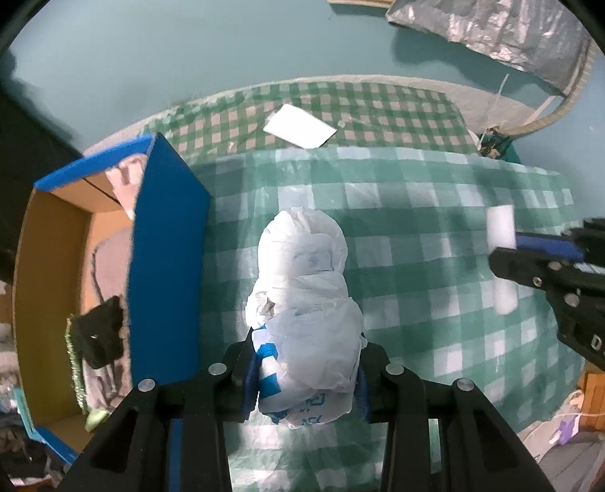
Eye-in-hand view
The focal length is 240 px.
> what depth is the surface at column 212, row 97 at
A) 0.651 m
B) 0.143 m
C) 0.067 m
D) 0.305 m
A)
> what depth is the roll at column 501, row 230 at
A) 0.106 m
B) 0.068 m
A)
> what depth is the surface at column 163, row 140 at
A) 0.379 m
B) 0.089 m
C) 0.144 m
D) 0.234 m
C)
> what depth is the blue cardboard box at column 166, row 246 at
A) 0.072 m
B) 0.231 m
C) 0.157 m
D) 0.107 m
C)
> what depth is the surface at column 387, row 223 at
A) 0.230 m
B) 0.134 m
A)
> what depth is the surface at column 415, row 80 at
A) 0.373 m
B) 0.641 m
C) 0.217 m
B)
